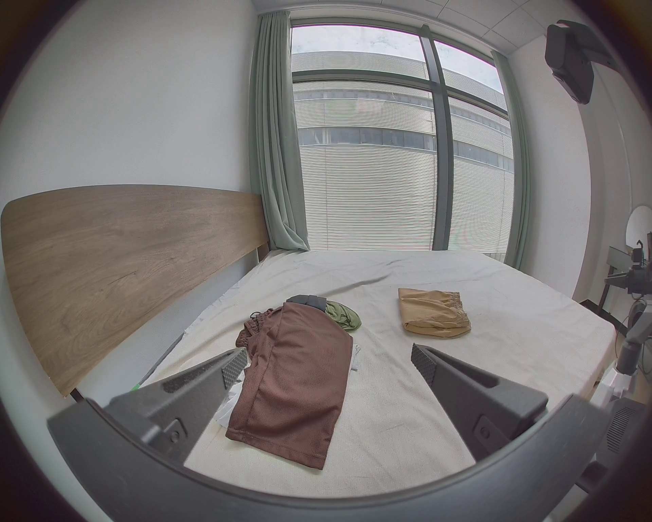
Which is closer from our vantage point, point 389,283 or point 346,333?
point 346,333

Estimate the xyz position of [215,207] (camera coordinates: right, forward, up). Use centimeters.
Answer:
(-53.0, 74.0, 26.0)

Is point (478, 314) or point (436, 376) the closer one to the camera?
point (436, 376)

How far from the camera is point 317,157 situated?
4.375 feet

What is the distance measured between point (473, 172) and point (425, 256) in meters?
1.066

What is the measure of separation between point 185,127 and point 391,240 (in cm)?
163.3

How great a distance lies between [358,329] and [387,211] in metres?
1.234

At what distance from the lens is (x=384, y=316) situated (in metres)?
0.586

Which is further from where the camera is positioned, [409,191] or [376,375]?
[409,191]

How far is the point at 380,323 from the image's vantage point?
553 millimetres

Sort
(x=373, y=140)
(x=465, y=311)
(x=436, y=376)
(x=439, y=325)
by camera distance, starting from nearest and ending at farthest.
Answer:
1. (x=436, y=376)
2. (x=439, y=325)
3. (x=465, y=311)
4. (x=373, y=140)

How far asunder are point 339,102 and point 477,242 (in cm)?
190.4

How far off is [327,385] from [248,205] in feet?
3.693

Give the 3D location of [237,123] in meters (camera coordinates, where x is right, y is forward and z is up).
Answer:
(-0.593, 0.915, 0.924)

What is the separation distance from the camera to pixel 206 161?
2.239 ft

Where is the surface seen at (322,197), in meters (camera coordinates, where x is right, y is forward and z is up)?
(-0.026, 1.425, 0.533)

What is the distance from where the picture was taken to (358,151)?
1330 mm

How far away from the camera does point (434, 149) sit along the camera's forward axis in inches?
51.91

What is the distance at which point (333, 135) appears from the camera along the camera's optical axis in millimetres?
1289

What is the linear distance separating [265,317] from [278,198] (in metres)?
1.031

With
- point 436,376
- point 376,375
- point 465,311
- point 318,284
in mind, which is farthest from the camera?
point 318,284

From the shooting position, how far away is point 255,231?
3.919 feet

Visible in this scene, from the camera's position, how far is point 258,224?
1.249 meters
